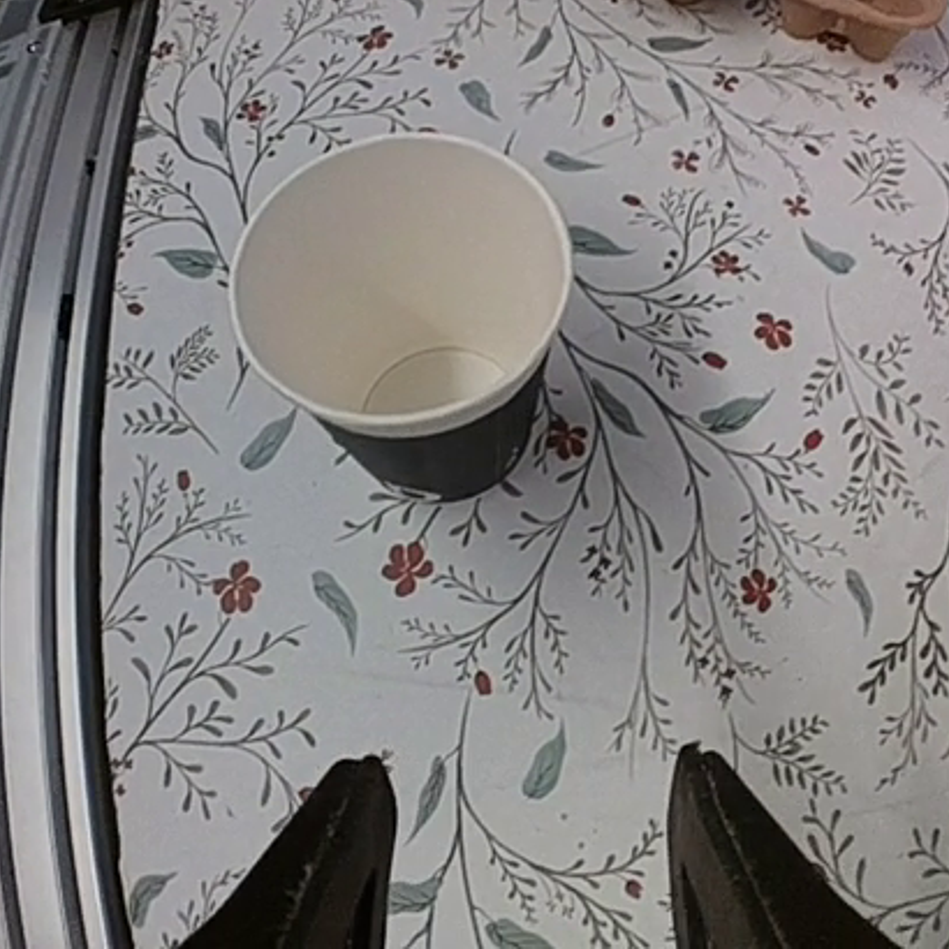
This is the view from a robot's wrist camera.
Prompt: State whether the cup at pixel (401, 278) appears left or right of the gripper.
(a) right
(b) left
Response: (b) left

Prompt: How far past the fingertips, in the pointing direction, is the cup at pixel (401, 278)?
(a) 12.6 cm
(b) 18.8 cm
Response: (b) 18.8 cm

